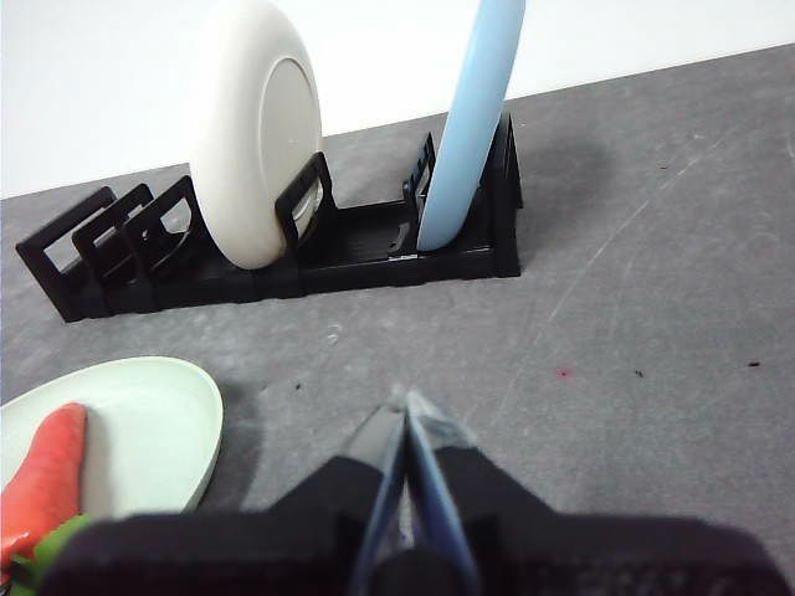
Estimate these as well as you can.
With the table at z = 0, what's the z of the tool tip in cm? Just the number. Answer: 12.1
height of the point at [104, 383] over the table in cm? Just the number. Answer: 1.8
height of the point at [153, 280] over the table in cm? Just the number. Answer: 2.4
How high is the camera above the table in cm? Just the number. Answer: 21.5
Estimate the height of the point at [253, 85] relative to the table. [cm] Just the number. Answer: 15.3
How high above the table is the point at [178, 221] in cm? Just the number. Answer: 2.5
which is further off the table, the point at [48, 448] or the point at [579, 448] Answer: point at [48, 448]
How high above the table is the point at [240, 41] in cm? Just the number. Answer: 17.8
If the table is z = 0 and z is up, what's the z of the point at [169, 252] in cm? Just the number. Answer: 2.9
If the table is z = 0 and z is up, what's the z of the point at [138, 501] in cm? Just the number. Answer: 0.0
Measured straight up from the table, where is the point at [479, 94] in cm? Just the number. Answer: 13.1
